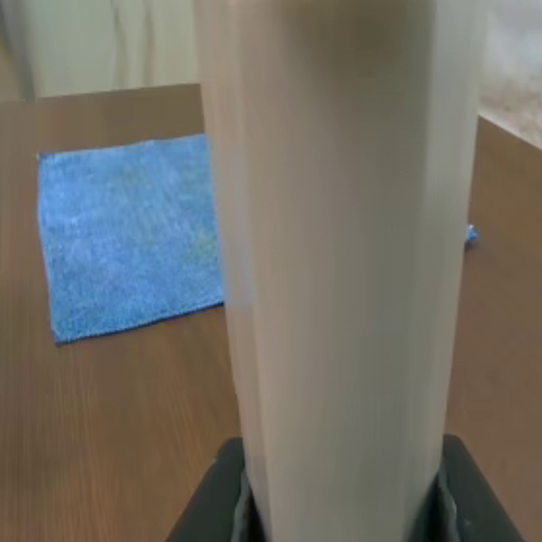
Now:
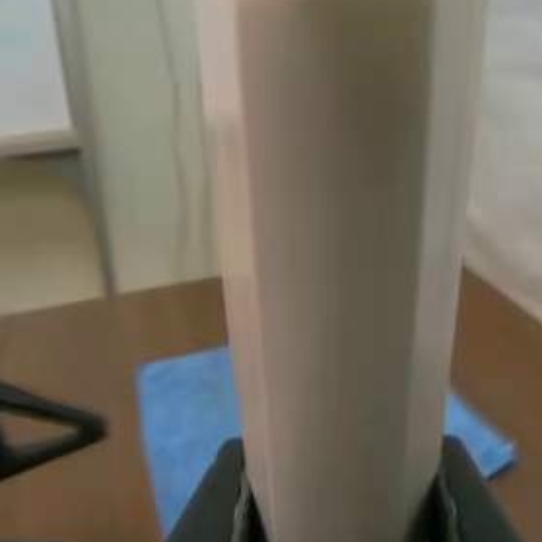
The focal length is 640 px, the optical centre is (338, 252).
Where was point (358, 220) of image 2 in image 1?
moved
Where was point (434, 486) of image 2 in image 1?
on the gripper
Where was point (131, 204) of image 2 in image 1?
[58, 44]
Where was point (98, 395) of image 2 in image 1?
out of view
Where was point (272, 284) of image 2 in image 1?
moved
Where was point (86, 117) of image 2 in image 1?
out of view
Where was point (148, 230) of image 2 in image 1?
[80, 76]
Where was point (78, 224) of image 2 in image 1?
out of view
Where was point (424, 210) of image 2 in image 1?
moved
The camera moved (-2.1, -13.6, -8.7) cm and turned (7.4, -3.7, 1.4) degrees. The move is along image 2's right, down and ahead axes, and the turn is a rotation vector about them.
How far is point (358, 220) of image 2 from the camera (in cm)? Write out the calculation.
Same point in image 1: it moved, so can't triangulate
Depth by eye ≈ 5.7 cm
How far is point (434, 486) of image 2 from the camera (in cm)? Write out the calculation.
Same point in image 1: it moves with the camera, so can't triangulate
Depth by eye ≈ 8.4 cm
